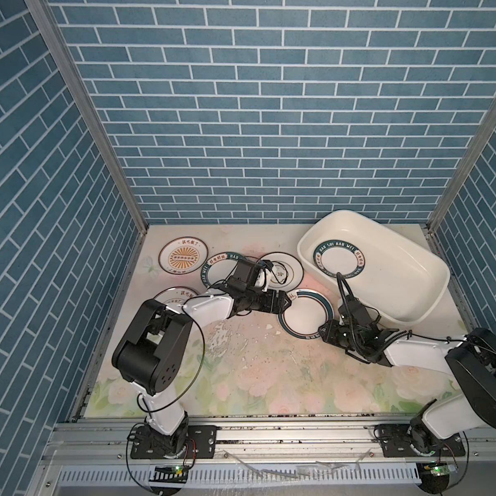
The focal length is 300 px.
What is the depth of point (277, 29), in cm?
75.4
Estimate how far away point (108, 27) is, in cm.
76.0
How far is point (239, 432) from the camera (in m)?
0.779
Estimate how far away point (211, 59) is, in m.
0.806
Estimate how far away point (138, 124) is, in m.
0.942
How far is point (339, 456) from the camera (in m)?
0.740
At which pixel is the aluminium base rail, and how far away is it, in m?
(90, 453), 0.747 m
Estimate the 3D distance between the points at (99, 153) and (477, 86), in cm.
115.5
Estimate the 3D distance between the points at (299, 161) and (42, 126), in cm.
72.0
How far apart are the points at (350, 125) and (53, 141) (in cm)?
82.6
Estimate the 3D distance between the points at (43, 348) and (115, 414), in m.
0.245
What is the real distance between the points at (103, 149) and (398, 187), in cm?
103.2
